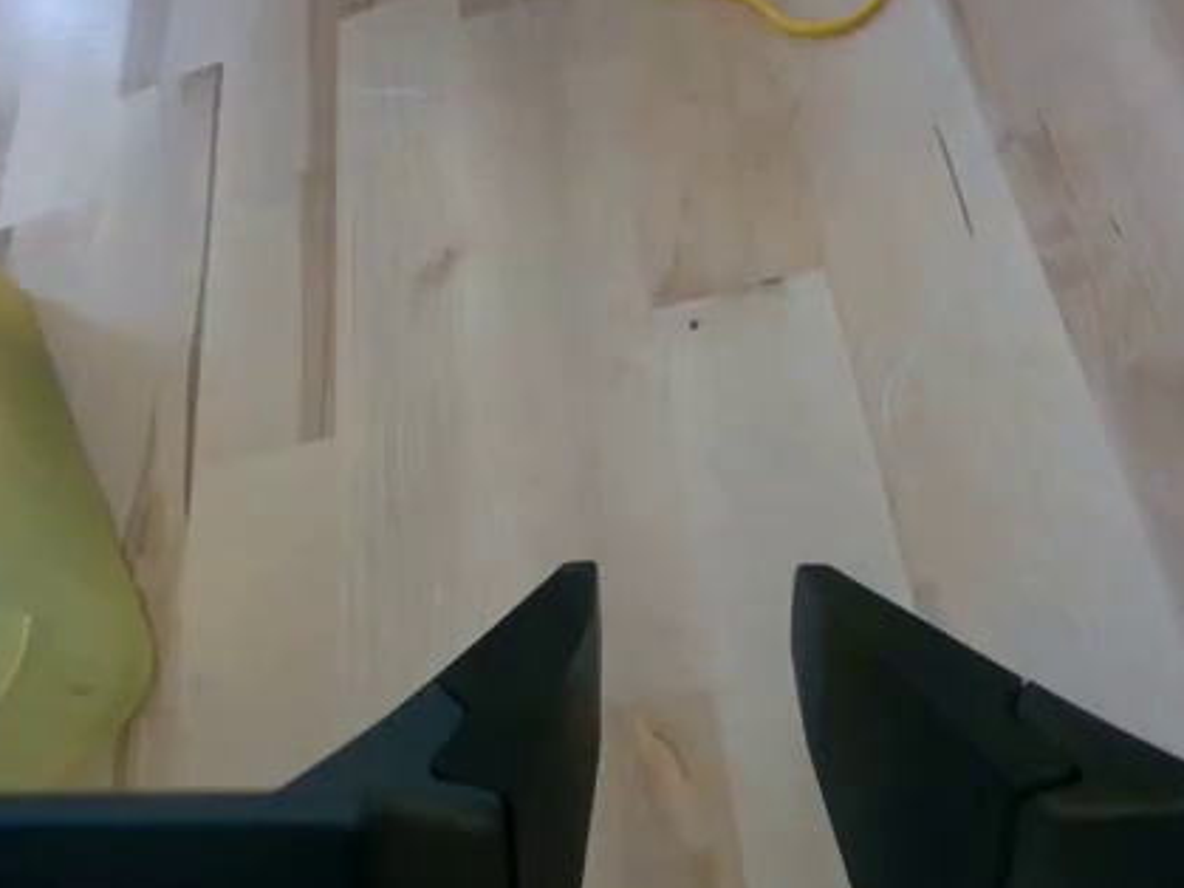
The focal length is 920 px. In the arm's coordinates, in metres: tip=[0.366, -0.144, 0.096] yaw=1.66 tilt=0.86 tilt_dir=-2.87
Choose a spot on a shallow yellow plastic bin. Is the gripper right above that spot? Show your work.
Shallow yellow plastic bin: at (7, 708)
Where the gripper would land: (759, 737)
Gap right in the picture ≈ -0.147 m
Gap up in the picture ≈ 0.004 m
Picture right, in the arm's axes = (cos(yaw), sin(yaw)) = (cos(1.66), sin(1.66)) = (-0.089, 0.996)
Picture up, in the arm's axes = (-sin(yaw), cos(yaw)) = (-0.996, -0.089)
Move = gap right × picture right + gap up × picture up = -0.147 × (-0.089, 0.996) + 0.004 × (-0.996, -0.089) = (0.009, -0.147) m
New position = tip + move = (0.366, -0.144) + (0.009, -0.147) = (0.375, -0.291) m
Length of the move = √(0.009² + (-0.147)²) = 0.147 m
Lined up (within 0.02 m)? 0.147 ≥ 0.02, so no
